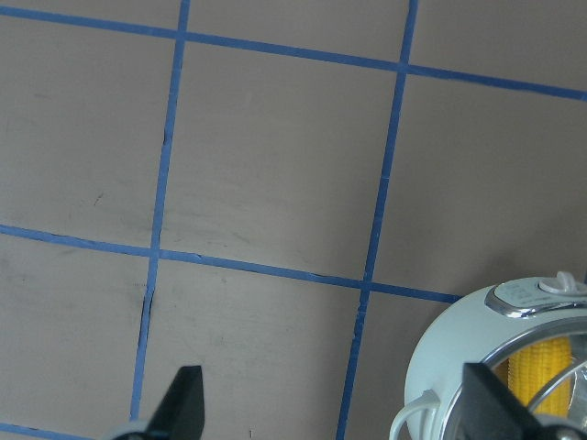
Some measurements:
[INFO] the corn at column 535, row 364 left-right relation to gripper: right
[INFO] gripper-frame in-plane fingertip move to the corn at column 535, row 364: 20.4 cm to the right; 9.5 cm down
